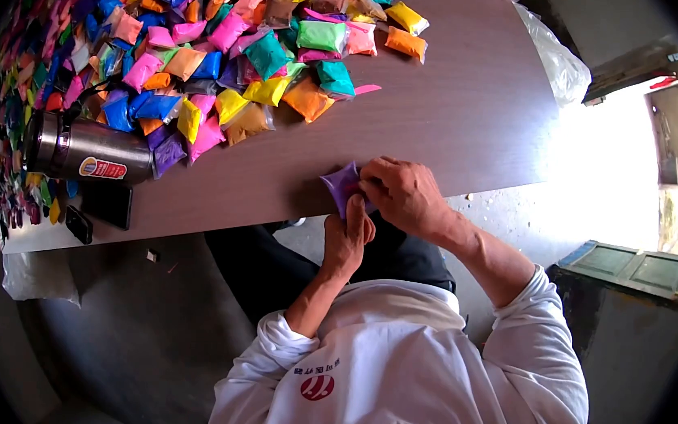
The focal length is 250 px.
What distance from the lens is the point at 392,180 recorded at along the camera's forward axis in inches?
10.87

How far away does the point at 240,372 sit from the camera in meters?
0.281

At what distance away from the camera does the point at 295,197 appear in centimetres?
34.5

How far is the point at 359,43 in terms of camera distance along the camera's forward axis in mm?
309

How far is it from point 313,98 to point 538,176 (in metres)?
0.431

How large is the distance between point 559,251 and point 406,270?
4.817 ft

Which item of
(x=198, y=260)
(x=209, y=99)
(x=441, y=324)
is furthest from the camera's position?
(x=198, y=260)

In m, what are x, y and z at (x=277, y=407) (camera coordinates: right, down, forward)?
(-0.067, 0.220, 0.209)

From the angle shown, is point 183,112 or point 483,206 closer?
point 183,112

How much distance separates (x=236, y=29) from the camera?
0.884ft

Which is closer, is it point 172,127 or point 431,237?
point 431,237

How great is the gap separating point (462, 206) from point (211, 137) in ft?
3.416

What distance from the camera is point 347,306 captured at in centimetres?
39.0

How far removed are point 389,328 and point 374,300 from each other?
2.90 inches

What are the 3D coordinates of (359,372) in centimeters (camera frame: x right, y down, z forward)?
(2.4, 18.5, 24.3)

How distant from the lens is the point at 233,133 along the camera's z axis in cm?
30.7

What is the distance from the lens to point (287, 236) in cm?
98.4

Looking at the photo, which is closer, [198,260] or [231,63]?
[231,63]

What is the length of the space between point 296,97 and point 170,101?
7.38 inches

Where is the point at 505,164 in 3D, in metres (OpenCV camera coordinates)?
(0.284, -0.079, 0.350)

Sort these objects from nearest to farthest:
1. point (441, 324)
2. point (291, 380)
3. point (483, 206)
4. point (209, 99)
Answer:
point (291, 380)
point (209, 99)
point (441, 324)
point (483, 206)

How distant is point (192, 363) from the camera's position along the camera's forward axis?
1229 millimetres

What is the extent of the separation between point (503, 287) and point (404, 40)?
39.3cm
